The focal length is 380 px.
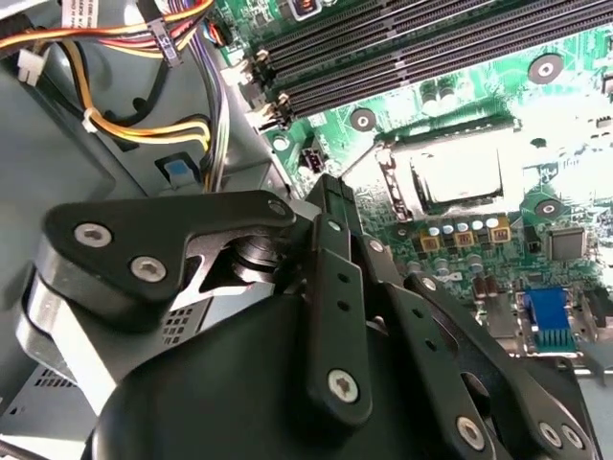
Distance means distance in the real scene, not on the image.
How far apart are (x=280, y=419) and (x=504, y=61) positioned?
0.154 m

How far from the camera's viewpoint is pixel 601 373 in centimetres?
20.3

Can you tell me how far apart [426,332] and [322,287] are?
0.027 m

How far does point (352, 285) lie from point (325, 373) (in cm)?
3.3

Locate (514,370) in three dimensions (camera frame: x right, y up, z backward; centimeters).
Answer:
(5.4, -3.7, -9.7)

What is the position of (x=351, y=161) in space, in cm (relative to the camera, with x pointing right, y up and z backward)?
(2.4, 3.4, -19.6)

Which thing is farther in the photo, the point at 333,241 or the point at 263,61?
the point at 263,61

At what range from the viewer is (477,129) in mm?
167

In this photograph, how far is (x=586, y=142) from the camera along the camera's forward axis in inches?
6.46

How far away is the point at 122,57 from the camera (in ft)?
0.623

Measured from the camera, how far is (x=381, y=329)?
9.5 centimetres

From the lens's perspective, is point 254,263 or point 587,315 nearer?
point 254,263

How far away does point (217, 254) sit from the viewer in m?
0.112

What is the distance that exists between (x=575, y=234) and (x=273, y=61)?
6.95 inches

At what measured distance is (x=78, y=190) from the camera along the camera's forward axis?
0.211 metres

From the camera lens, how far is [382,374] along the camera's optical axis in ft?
0.263

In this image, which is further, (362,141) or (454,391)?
(362,141)
